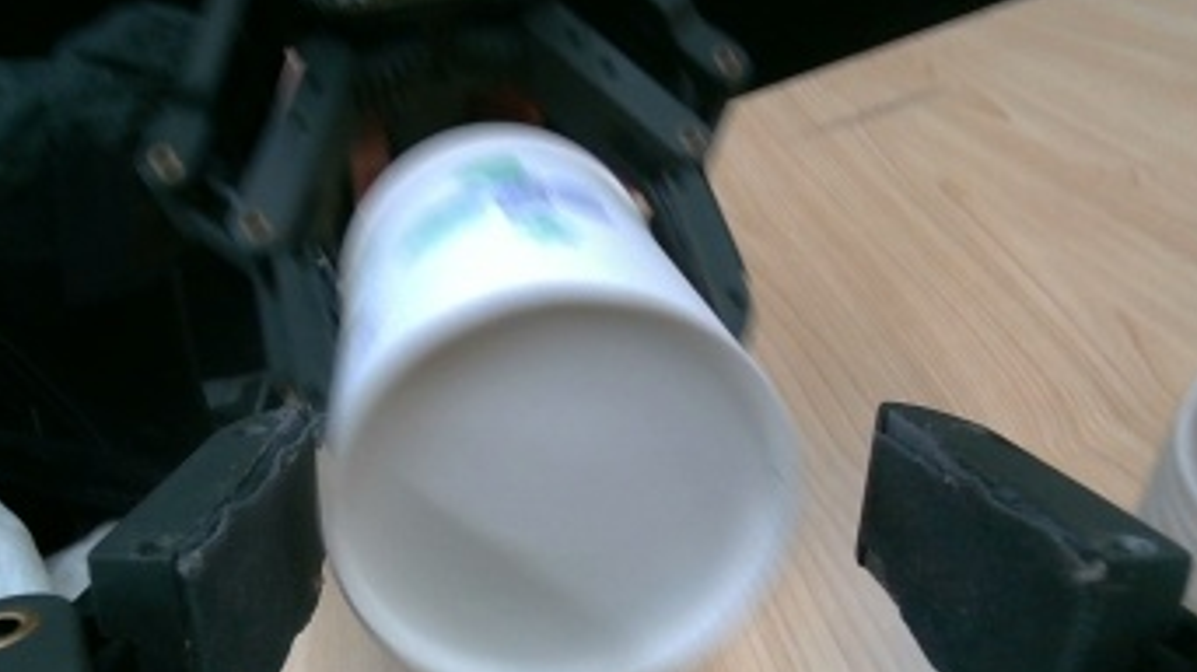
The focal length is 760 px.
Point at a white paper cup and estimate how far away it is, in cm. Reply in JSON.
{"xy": [561, 470], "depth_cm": 9.4}
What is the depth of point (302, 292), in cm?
14.3
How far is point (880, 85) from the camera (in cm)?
45.6
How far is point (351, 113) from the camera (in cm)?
16.2
